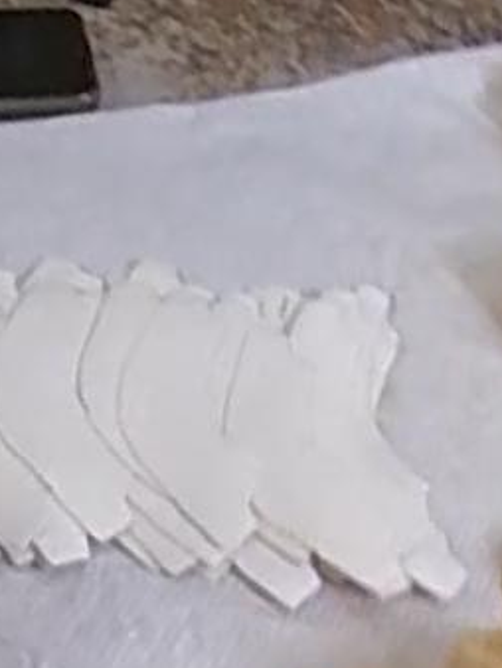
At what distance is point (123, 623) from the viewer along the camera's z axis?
43.3 centimetres

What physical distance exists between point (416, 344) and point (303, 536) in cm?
11.0

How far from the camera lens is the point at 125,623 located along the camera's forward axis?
43.3 centimetres

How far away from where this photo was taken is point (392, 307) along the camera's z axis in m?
0.53

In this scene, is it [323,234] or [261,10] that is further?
[261,10]

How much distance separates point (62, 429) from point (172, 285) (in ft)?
0.28

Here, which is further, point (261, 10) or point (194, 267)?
point (261, 10)

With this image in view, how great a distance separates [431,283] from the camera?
21.55 inches

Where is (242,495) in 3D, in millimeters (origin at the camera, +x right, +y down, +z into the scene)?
(-2, 55, 458)

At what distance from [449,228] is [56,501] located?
0.22 metres

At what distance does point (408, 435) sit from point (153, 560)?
0.11m

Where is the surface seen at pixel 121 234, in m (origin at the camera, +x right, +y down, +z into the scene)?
(-0.054, -0.042, 0.550)

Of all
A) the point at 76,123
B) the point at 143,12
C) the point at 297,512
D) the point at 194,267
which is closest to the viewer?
the point at 297,512

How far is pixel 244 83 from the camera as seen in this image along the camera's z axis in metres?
0.64

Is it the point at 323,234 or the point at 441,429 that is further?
the point at 323,234

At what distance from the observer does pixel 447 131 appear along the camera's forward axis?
615 mm

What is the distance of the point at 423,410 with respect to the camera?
0.50m

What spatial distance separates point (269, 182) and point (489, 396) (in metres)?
0.14

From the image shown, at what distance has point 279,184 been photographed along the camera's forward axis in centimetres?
58.1

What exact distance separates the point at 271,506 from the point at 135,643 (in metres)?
0.06

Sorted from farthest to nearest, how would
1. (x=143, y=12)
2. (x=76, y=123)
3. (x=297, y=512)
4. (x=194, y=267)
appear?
(x=143, y=12)
(x=76, y=123)
(x=194, y=267)
(x=297, y=512)

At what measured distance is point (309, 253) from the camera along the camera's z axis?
553 millimetres

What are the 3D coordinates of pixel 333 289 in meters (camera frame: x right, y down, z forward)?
(0.034, -0.018, 0.534)
